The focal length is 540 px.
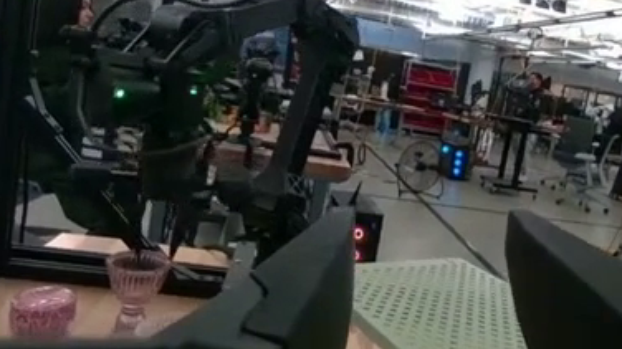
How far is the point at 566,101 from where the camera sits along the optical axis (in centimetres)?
526.4

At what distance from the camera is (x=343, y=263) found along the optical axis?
0.296ft

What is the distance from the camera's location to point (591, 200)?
5.037 metres

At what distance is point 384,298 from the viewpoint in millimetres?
503

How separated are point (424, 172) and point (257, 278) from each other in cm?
572.5

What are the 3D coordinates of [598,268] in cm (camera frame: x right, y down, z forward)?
(4.1, 1.4, 7.3)

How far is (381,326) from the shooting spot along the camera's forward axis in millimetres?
445

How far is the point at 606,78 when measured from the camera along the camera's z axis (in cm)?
529.5

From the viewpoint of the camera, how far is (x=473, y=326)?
1.524 feet

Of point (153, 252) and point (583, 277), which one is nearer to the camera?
point (583, 277)

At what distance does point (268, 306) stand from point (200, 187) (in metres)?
0.559

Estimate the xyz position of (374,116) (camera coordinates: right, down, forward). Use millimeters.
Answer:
(686, -616, 5653)

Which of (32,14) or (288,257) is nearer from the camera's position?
(288,257)

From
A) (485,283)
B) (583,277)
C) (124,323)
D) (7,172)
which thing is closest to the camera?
(583,277)

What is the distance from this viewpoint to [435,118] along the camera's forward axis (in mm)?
5693

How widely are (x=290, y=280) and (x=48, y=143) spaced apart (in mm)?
750

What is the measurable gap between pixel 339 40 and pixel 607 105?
5.346 metres

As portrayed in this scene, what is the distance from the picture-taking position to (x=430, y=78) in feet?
18.486

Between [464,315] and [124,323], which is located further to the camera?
[124,323]

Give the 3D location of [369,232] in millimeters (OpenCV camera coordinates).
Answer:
(332, 318, 2982)

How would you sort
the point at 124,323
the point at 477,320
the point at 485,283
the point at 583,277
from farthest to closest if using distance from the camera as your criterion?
the point at 124,323 → the point at 485,283 → the point at 477,320 → the point at 583,277

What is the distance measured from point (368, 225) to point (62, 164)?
7.613 feet
